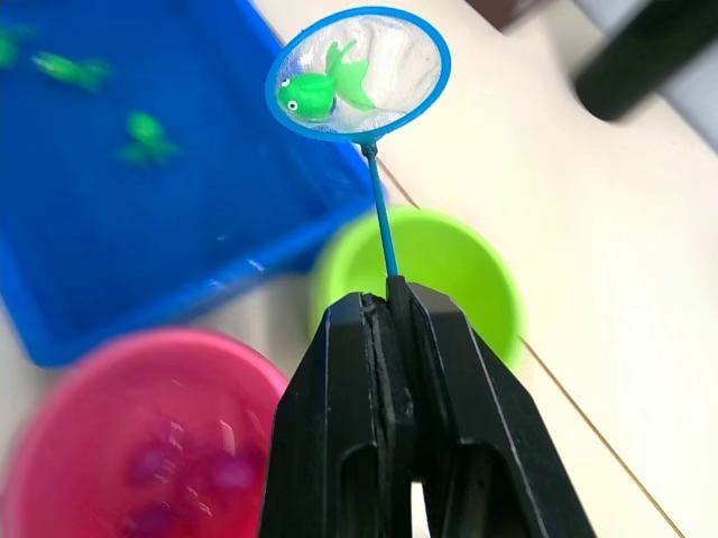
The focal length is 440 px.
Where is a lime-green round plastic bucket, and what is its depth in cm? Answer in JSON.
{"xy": [442, 257], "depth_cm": 27.0}
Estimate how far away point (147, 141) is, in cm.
29.1
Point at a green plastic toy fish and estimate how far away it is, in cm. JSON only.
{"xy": [307, 94], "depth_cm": 18.1}
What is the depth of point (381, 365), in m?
0.069
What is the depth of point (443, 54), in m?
0.174
